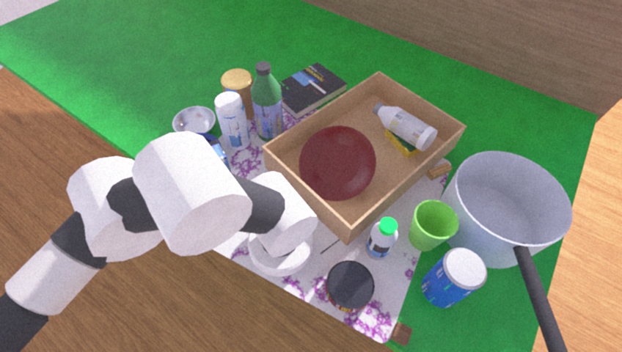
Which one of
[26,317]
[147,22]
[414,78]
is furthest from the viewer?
[147,22]

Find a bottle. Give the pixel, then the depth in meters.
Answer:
(267,103), 0.695 meters

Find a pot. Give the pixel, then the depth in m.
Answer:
[513,215], 0.688 m

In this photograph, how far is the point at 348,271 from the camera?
58.2cm

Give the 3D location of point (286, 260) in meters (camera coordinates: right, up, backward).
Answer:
(-0.045, -0.153, -0.592)

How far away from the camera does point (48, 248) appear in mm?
381

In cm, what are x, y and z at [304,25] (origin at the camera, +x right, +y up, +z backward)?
(-2.1, 50.4, -109.2)

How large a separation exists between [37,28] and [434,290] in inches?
54.13

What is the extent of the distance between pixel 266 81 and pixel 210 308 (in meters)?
1.159

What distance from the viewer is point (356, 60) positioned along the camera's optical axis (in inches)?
38.91

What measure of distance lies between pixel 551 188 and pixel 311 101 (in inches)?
21.80

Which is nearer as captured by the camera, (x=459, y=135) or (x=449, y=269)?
(x=449, y=269)

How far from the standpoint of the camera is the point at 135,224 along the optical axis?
1.241ft

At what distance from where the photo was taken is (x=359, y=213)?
0.686 meters

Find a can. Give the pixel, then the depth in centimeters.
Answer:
[454,278], 49.2 centimeters

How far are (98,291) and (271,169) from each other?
127.1cm

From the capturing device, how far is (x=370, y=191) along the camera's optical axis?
71.8 centimetres

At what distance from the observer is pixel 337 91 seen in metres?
0.886

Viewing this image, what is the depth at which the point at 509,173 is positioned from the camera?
67.6 cm

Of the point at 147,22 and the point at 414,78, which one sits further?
the point at 147,22
